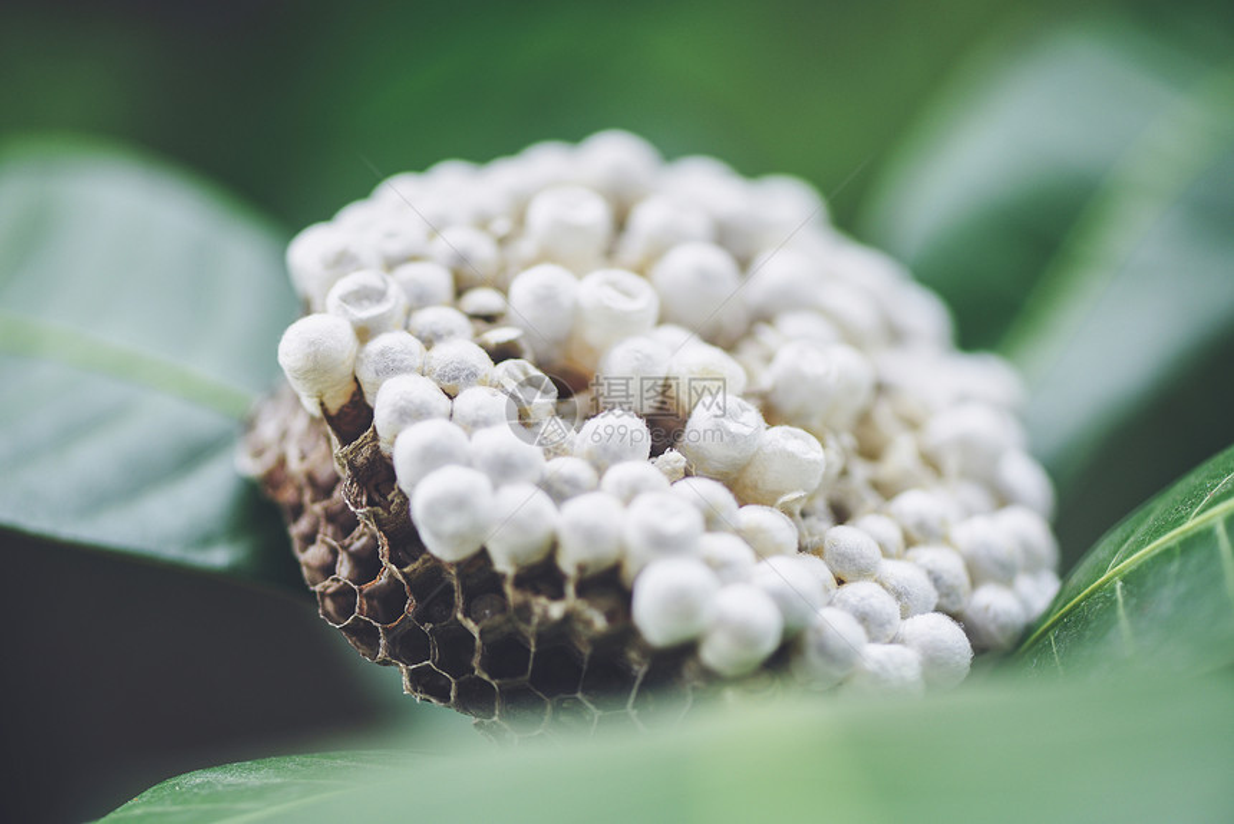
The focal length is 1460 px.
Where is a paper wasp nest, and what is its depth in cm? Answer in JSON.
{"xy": [639, 442], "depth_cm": 8.4}
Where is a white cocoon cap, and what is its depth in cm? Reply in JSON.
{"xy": [700, 290], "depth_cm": 9.7}
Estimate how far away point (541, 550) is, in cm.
8.0
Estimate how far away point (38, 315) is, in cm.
11.9
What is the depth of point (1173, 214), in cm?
12.8
